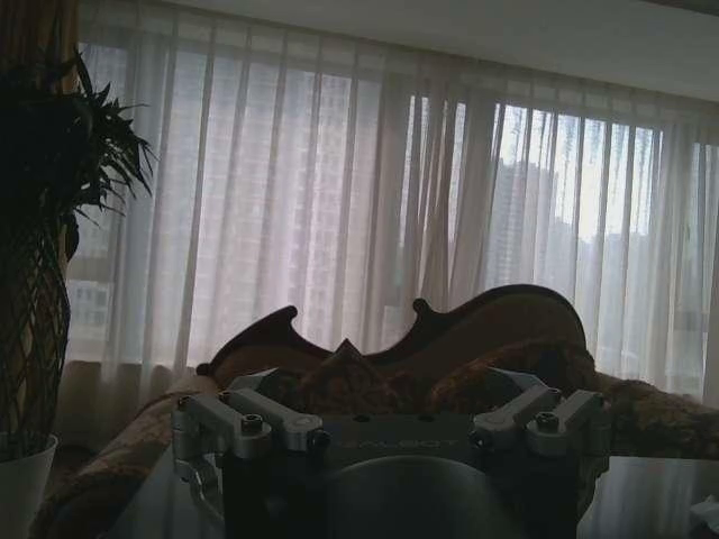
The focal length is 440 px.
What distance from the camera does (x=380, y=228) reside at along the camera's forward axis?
2437mm

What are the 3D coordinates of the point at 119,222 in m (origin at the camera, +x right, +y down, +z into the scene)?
(-1.226, -0.258, 2.227)

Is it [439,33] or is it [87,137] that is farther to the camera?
[439,33]

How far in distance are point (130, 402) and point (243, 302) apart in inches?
29.93

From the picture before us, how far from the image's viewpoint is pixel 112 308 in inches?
87.34

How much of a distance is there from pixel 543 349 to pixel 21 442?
6.324ft

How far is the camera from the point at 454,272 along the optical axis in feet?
8.262

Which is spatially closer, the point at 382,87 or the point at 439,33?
the point at 439,33

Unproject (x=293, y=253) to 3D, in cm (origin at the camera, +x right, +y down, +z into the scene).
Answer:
(-35.7, -10.9, 235.9)

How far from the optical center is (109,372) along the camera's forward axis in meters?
2.219

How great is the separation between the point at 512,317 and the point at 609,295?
117.6cm

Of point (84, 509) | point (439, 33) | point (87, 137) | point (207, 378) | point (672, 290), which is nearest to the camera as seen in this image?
point (84, 509)

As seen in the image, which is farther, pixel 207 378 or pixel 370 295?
pixel 370 295

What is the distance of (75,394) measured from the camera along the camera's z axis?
221.3cm

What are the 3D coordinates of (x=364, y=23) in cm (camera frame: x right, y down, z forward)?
(1.9, -121.4, 211.9)

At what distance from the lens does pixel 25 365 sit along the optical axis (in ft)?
5.262

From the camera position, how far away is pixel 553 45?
2.100 meters

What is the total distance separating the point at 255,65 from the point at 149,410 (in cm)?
183.4

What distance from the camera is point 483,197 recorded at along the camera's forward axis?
8.368 ft

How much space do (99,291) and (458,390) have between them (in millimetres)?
1830

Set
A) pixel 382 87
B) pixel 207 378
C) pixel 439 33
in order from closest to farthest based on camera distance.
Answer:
pixel 207 378 < pixel 439 33 < pixel 382 87

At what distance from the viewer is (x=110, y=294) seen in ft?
7.312

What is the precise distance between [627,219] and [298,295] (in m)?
2.054
